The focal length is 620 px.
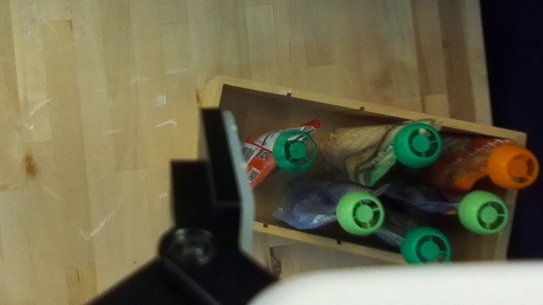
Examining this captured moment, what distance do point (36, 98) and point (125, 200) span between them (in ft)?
0.423

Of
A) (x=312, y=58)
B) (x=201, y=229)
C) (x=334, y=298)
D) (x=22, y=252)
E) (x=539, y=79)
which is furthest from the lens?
(x=539, y=79)

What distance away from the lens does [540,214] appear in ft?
2.745

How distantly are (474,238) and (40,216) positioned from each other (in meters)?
0.411

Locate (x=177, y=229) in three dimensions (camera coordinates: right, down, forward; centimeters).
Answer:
(-1.8, 1.5, 12.1)

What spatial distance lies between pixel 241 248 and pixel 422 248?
0.465 meters

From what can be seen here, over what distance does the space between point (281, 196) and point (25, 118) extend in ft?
0.848

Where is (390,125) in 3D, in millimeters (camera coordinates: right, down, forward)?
(101, -24, 575)

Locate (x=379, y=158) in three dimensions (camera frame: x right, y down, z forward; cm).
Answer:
(8.2, 0.4, 51.4)

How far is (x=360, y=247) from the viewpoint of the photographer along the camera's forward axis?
602 mm

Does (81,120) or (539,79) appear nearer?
(81,120)

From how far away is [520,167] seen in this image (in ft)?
1.617

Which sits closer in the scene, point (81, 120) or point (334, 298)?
point (334, 298)

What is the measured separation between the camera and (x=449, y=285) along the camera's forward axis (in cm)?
9.6

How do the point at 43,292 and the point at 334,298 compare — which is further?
the point at 43,292

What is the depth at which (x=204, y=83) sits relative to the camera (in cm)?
60.1

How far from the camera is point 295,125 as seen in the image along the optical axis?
621 millimetres

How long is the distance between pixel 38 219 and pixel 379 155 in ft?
1.017

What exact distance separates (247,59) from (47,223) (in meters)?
0.249

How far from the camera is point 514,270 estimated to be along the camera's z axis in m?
0.101

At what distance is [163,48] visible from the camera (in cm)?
58.9

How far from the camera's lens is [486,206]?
501mm

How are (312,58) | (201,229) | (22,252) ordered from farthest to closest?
(312,58)
(22,252)
(201,229)
